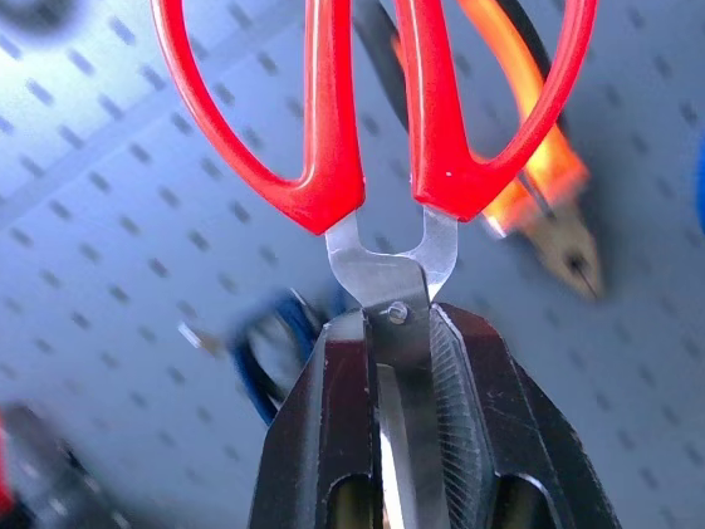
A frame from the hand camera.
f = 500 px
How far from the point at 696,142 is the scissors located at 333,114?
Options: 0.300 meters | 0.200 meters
0.200 meters

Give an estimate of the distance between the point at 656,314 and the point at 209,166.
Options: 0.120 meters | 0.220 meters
0.220 meters

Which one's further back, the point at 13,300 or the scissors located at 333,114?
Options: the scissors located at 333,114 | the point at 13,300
the point at 13,300

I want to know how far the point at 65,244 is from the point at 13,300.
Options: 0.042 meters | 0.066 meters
0.042 meters

